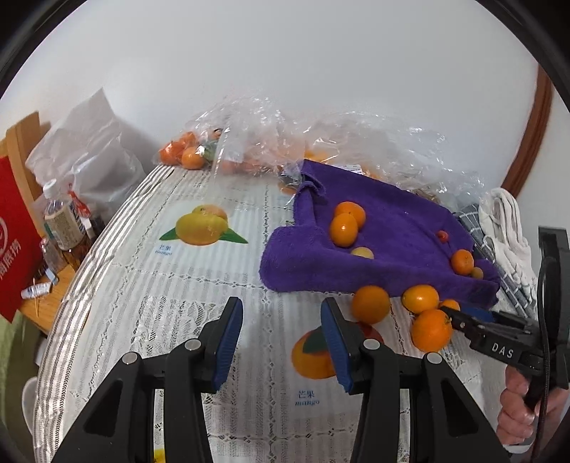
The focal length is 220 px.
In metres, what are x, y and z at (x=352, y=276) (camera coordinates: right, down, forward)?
(0.061, 0.026, 0.183)

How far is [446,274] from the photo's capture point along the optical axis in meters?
0.191

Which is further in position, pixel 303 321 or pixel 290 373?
pixel 303 321

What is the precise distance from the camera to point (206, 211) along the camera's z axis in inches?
9.23

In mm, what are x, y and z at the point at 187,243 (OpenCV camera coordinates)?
(-90, -3, 196)

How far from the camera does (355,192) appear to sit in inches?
13.18

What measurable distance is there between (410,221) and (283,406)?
1.112ft

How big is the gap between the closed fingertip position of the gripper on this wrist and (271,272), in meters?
0.048

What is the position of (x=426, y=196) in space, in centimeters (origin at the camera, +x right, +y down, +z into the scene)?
(28.7, -9.9, 36.0)

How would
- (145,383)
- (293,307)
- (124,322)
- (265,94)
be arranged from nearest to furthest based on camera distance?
(145,383)
(124,322)
(293,307)
(265,94)

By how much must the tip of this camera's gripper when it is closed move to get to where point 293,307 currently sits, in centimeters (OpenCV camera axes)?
(1.0, 1.4, 4.2)

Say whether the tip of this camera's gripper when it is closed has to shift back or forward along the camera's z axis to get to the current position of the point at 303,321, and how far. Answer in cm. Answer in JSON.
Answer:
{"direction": "forward", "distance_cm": 3.5}

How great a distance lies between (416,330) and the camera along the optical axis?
158 mm

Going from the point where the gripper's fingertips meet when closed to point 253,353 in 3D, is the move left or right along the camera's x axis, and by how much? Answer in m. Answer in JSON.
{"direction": "left", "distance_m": 0.020}

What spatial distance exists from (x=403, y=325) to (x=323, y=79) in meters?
0.410

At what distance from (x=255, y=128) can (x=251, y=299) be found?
0.817 feet

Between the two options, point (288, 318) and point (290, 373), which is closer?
point (290, 373)

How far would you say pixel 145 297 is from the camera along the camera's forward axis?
0.145 metres

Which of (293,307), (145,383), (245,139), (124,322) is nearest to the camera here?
(145,383)

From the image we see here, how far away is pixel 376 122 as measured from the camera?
0.347m

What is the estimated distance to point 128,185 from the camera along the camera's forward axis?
33.6cm

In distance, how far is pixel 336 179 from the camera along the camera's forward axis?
1.076ft

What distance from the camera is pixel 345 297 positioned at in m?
0.191

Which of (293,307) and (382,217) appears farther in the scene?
(382,217)

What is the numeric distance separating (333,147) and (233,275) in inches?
10.77

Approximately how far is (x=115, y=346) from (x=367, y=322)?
7.71 inches

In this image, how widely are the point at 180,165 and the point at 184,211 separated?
0.126m
